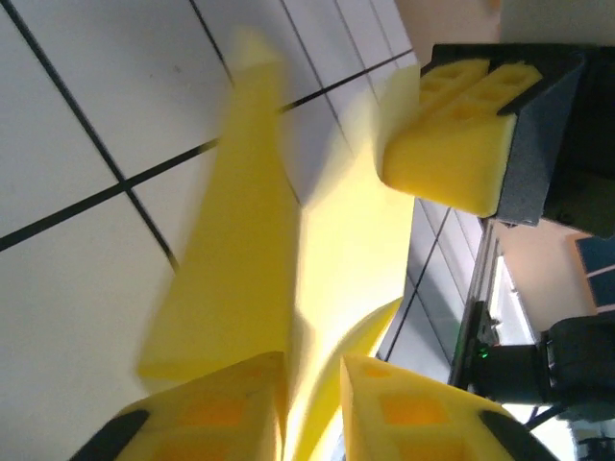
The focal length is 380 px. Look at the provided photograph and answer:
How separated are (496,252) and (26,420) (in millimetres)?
660

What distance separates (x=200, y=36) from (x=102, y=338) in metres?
0.170

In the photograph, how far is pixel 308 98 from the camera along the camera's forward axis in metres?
0.292

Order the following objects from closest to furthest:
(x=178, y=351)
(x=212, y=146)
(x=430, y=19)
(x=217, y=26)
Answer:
(x=178, y=351), (x=212, y=146), (x=217, y=26), (x=430, y=19)

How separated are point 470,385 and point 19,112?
0.428m

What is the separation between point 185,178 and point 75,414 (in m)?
0.109

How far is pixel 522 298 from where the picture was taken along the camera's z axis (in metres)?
0.706

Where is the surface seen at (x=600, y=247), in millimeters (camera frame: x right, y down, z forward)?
(474, 23, 606)

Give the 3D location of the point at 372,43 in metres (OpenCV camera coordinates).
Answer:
(0.074, -0.210, 0.419)

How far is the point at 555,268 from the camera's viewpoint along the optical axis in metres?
0.654

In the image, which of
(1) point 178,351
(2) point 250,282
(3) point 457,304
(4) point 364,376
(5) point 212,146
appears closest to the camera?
(4) point 364,376

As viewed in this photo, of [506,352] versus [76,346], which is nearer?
[76,346]

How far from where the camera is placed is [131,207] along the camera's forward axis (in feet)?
0.533

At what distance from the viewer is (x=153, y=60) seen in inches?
7.40

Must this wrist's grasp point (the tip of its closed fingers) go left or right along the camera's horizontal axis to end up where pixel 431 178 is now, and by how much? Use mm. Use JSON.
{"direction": "right", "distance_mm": 40}

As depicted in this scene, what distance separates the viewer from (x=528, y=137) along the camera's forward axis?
4.73 inches

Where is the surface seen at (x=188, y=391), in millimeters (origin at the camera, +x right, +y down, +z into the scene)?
(-22, 30, 71)

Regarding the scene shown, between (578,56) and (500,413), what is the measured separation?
126 mm

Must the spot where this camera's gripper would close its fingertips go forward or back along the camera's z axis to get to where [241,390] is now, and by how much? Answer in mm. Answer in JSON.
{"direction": "back", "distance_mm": 22}

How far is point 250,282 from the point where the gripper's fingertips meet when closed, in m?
0.091

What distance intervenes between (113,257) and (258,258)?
0.064 m

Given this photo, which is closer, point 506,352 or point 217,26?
point 217,26

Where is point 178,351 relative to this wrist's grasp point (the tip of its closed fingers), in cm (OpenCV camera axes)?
(-5.5, 1.5, 6.4)

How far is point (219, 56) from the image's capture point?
227mm

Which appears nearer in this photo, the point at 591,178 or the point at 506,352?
the point at 591,178

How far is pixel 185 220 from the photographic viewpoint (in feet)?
0.599

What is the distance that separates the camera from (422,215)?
1.369 feet
